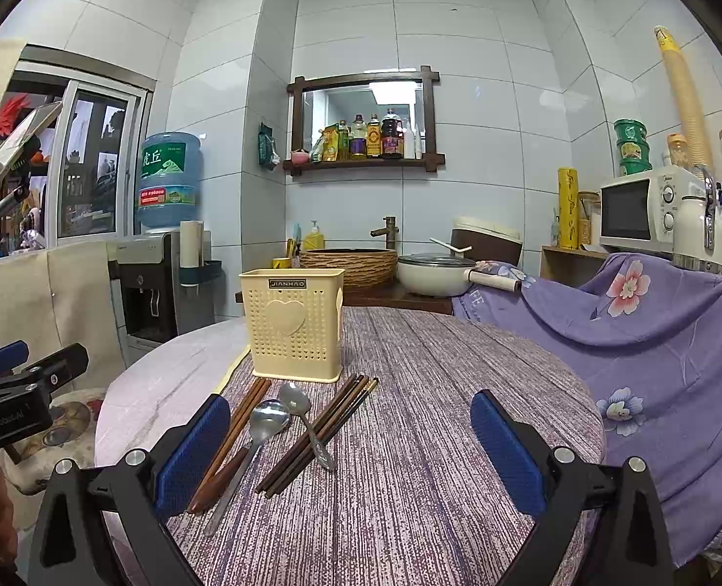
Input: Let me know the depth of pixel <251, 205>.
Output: Looks like 46.7 in.
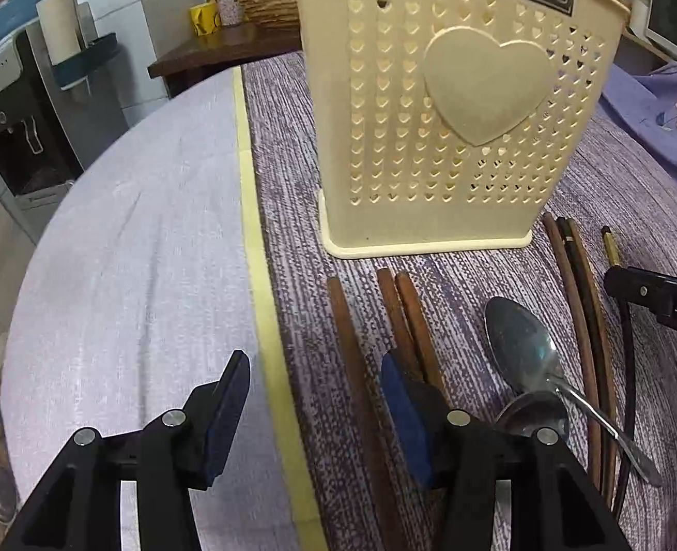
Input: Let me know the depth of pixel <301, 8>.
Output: Looks like 2.9 in.
